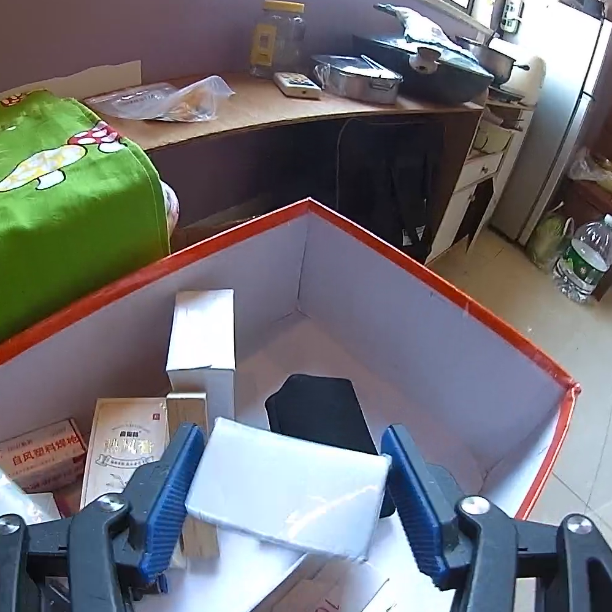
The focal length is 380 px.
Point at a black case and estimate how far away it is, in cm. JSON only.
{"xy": [319, 413], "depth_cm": 22.9}
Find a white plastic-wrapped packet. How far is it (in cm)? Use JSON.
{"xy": [290, 489], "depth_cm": 8.7}
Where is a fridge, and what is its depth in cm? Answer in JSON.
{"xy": [560, 108], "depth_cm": 109.0}
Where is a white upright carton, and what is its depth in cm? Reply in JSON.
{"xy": [201, 343], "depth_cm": 20.1}
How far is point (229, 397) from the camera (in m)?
0.206
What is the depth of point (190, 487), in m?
0.096
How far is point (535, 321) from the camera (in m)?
1.281
